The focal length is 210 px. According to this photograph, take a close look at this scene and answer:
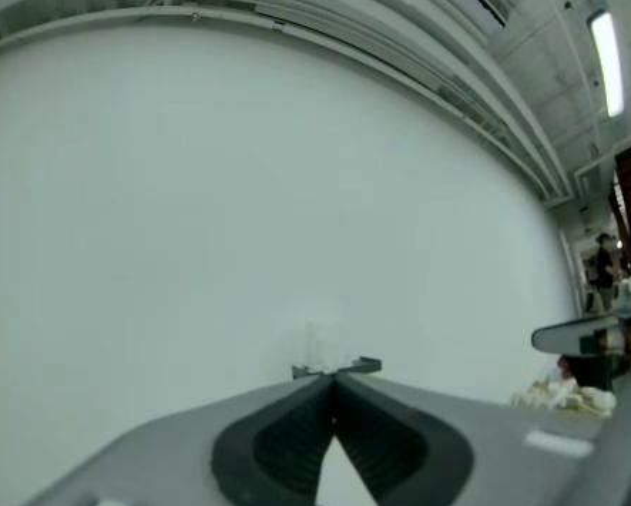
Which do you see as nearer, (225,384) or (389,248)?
(225,384)

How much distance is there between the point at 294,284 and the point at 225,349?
22.3 centimetres

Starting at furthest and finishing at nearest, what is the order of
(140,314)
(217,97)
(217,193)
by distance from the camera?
1. (217,97)
2. (217,193)
3. (140,314)

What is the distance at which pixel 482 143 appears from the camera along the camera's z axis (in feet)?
5.35

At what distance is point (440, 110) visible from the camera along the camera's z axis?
4.688 ft

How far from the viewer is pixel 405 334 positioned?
61.5 cm

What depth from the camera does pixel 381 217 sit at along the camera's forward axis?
726 millimetres

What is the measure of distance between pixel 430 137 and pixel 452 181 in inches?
12.72

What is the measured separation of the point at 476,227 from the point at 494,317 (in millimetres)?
489

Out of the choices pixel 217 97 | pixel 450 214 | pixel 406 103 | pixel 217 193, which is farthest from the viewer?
pixel 406 103

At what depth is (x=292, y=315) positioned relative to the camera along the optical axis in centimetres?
50.4

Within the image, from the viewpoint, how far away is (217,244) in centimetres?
49.0

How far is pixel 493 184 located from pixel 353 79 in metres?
1.31

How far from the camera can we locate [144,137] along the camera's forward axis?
496 millimetres

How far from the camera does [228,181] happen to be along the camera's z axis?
0.55m

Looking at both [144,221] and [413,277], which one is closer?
[144,221]

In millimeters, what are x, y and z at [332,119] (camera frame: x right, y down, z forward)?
(67, -554, 815)

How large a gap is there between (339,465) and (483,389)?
74.9 cm

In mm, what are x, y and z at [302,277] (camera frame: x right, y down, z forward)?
(-33, 62, 547)

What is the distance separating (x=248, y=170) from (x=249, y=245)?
0.759 ft

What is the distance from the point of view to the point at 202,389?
375 millimetres

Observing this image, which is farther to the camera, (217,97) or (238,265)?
(217,97)

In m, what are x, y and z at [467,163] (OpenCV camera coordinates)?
(1.056, -0.647, 1.265)
